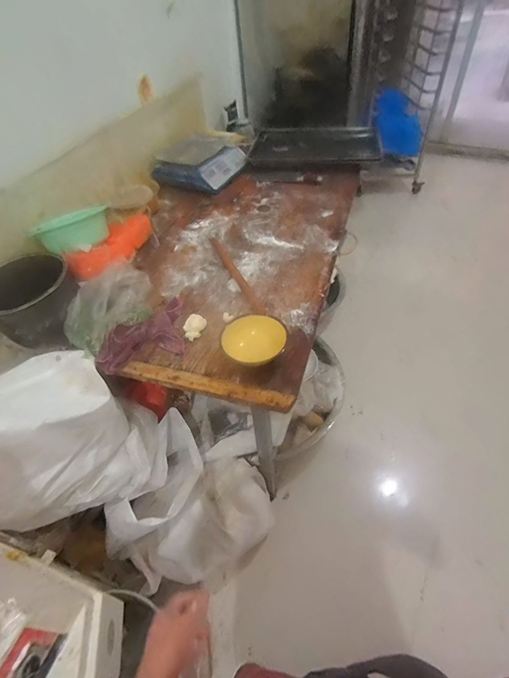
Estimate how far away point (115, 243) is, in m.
0.87
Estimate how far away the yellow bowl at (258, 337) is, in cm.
79.1
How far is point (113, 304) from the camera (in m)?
0.80
